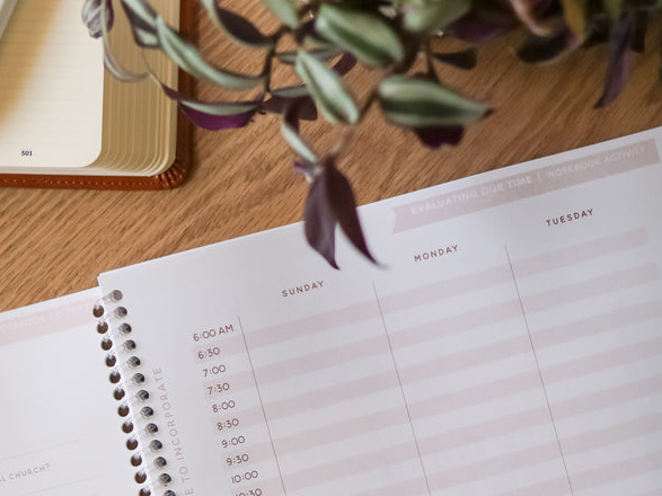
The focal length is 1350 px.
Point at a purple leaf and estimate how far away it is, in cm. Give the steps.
Position in the image: (332, 212)
Opposite edges: (323, 161), (337, 268)
Apparent size = sqrt((337 - 323)^2 + (268 - 161)^2) = 108 px
True size: about 3.7 cm
Depth = focal length * true size / apparent size = 1350 * 3.7 / 108 = 46.2 cm
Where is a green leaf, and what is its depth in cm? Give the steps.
Position in the image: (199, 62)
Opposite edges: (157, 33), (247, 89)
Apparent size = sqrt((247 - 157)^2 + (89 - 33)^2) = 106 px
True size: about 3.6 cm
Depth = focal length * true size / apparent size = 1350 * 3.6 / 106 = 45.8 cm
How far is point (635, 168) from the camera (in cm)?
57.1
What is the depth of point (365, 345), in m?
0.58
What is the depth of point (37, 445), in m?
0.59
